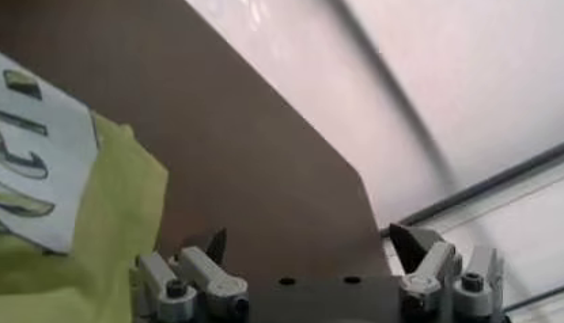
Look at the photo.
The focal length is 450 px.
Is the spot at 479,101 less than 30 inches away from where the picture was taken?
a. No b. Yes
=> a.
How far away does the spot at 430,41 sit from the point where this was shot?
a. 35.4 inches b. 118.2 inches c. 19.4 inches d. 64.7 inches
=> a.
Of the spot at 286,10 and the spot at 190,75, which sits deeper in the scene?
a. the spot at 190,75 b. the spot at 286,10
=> b.
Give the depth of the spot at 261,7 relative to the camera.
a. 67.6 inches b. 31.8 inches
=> b.
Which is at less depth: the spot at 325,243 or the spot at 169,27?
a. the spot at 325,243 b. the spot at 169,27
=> b.
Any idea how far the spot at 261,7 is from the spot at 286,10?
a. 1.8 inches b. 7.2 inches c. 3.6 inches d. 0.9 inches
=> a.
